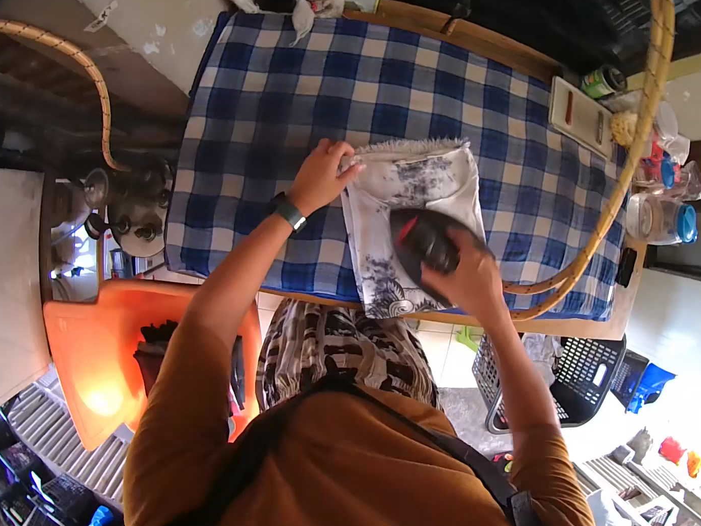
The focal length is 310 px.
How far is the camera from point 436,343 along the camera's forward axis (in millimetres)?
1383

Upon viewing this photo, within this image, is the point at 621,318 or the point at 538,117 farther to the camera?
the point at 621,318

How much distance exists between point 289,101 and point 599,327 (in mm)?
921

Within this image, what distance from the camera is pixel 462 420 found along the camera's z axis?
1.435m

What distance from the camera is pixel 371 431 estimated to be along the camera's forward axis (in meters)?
0.209

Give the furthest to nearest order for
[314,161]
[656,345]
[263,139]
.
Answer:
1. [656,345]
2. [263,139]
3. [314,161]

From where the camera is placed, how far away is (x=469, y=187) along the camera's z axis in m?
0.518

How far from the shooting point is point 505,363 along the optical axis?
1.141 ft

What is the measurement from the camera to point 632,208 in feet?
1.879

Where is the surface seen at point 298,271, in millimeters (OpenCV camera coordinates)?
(-89, 14, 528)

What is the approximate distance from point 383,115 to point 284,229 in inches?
10.64

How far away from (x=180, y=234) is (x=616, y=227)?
971 millimetres

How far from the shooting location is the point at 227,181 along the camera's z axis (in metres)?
0.508

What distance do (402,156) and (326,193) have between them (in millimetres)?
159

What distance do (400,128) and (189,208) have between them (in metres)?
0.406

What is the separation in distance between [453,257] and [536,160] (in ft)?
1.122

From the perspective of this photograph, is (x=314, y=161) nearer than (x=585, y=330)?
Yes

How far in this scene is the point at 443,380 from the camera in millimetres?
1398

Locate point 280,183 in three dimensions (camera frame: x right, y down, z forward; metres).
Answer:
(-0.123, -0.133, 0.514)

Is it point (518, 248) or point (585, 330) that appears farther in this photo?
point (585, 330)

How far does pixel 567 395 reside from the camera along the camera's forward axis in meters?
0.899

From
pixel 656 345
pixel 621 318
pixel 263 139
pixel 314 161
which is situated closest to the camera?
pixel 314 161

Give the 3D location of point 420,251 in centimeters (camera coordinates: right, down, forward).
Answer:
(8.7, -1.4, 38.3)
